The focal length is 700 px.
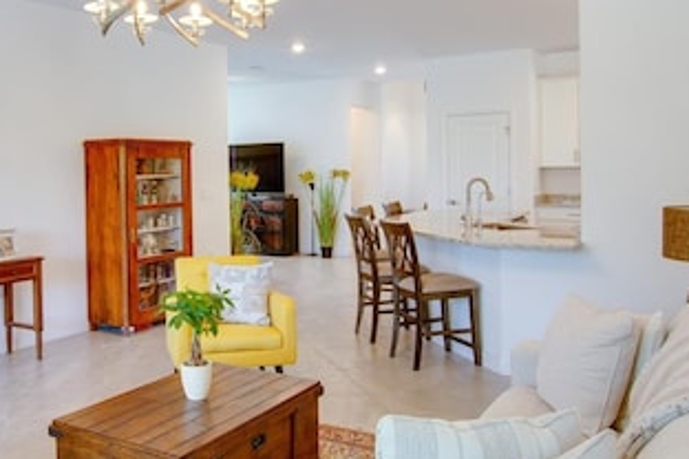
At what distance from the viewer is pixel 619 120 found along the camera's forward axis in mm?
4429

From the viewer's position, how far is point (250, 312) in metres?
4.19

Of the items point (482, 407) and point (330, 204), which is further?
point (330, 204)

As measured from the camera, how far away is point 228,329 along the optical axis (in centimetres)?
406

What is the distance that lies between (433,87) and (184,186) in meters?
3.78

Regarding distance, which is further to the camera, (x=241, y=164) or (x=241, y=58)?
(x=241, y=164)

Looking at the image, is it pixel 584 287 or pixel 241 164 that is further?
pixel 241 164

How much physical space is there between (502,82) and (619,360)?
6290mm

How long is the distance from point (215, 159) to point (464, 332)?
3345 mm

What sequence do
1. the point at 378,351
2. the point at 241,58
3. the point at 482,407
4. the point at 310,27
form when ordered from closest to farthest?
the point at 482,407
the point at 378,351
the point at 310,27
the point at 241,58

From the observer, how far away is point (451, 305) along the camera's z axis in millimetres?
5609

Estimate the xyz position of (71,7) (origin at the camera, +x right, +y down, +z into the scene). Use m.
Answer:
(-2.25, -1.83, 5.37)

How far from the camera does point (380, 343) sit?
5722 mm

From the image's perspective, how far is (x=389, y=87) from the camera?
11.3 meters

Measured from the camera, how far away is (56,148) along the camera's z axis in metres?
5.48

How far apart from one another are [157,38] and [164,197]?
5.15ft

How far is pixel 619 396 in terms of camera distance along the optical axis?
2.66 metres

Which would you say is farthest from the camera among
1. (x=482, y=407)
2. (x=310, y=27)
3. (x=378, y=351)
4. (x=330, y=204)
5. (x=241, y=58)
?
(x=330, y=204)

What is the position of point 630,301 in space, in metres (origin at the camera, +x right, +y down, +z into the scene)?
(1.66, 0.41, 4.54)

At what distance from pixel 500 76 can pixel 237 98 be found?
4605 millimetres

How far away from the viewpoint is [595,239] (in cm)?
458

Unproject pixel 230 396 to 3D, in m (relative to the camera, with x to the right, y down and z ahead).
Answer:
(-0.49, 0.70, 2.94)

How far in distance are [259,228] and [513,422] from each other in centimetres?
970
